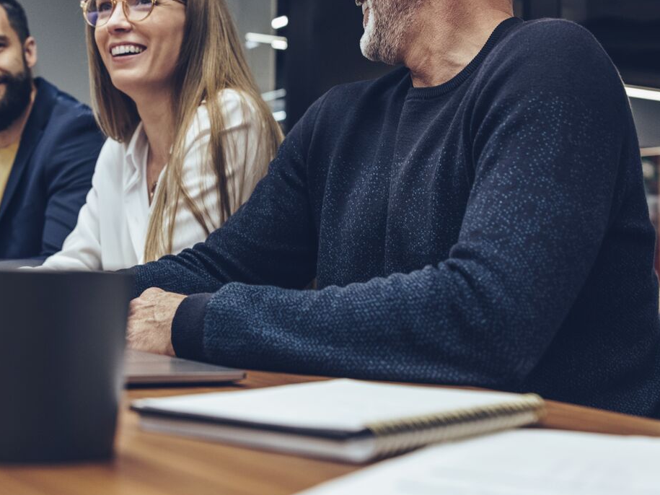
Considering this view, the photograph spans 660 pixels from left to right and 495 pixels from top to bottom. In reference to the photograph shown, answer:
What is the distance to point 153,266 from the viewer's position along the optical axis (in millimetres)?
1372

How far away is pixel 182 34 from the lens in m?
2.08

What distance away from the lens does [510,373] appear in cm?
88

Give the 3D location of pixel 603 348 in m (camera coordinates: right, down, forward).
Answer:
(0.31, 0.11, 1.15)

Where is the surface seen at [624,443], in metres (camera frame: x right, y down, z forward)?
(0.15, 0.10, 0.54)

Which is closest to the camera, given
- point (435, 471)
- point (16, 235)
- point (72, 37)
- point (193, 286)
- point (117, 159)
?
point (435, 471)

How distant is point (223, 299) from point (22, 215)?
170 centimetres

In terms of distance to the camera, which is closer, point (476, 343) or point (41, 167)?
point (476, 343)

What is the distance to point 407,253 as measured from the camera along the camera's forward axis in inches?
51.2

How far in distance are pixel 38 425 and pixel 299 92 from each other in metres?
3.98

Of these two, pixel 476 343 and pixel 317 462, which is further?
pixel 476 343

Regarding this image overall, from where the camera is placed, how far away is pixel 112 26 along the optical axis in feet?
6.73

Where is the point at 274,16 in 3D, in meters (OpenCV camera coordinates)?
(-0.26, -1.08, 4.58)

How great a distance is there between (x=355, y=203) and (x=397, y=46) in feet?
0.86

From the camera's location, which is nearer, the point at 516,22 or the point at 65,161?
the point at 516,22

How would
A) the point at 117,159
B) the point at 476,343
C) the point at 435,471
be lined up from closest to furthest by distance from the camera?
1. the point at 435,471
2. the point at 476,343
3. the point at 117,159

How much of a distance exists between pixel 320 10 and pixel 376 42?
2.89 meters

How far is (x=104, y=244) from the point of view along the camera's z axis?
209cm

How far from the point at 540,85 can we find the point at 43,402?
75 centimetres

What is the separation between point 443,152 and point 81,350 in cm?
85

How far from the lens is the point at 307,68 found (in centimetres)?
434

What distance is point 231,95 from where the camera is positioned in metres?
1.93

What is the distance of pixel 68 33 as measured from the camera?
5682 millimetres
